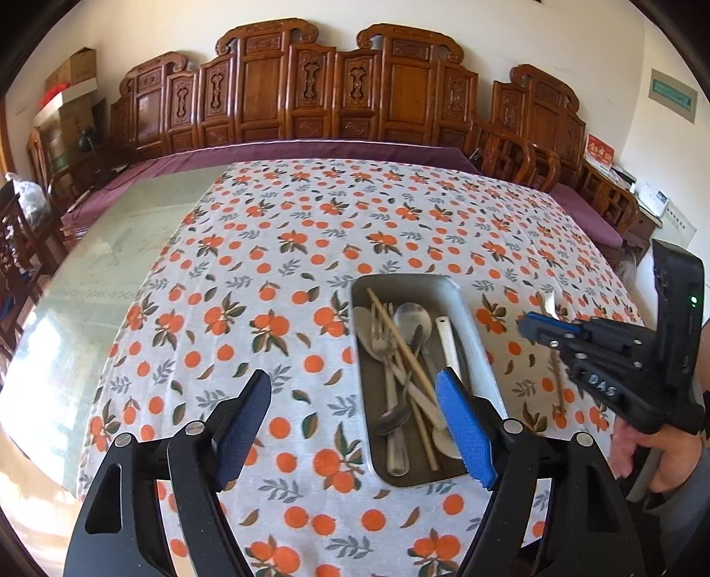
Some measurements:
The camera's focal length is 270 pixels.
Looking at this photo, what's the depth of pixel 352,359? Round it.
Approximately 0.29 m.
Is pixel 187,486 less than 0.024 m out from the lens? Return a boolean.
False
I'd like to know which is nearer the camera: pixel 316,106 or pixel 418,302.
Pixel 418,302.
quick q: pixel 174,100 under 0.6 m from the cam? Return a boolean.
False
If I'm looking through this camera, how far away is pixel 242,488? Round it.
Approximately 0.19 m.
Pixel 397,203 — depth? Round it.
Approximately 0.51 m.
